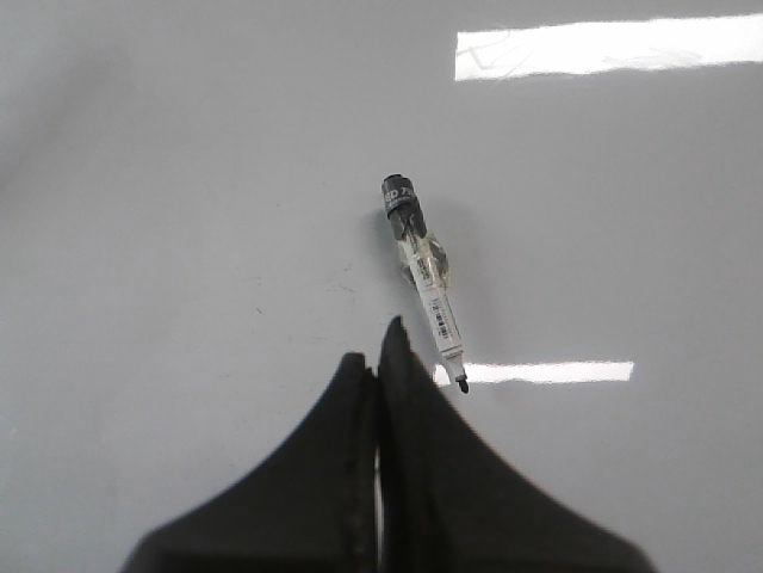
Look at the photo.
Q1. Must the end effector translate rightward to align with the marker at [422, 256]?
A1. Yep.

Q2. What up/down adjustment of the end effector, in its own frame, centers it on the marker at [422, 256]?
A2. Down: 47 millimetres.

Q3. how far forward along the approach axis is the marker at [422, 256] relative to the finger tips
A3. 230 millimetres.

